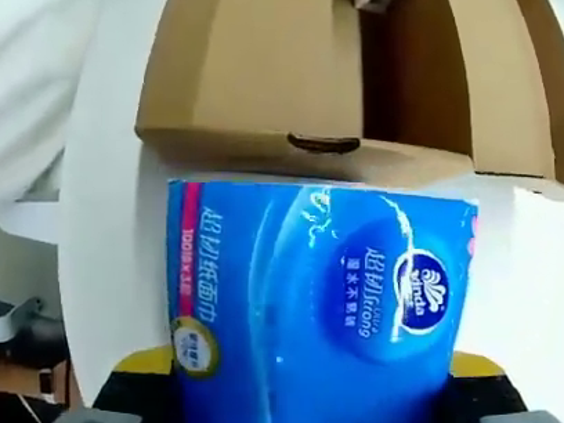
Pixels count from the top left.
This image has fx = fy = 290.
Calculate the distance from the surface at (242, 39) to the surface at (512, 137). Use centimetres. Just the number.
20.2
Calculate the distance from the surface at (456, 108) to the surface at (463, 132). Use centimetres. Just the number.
1.5
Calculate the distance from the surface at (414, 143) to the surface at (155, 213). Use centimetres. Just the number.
18.0
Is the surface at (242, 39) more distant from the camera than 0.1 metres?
yes
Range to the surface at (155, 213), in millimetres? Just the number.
191
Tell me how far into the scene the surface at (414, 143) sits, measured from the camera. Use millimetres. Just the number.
170
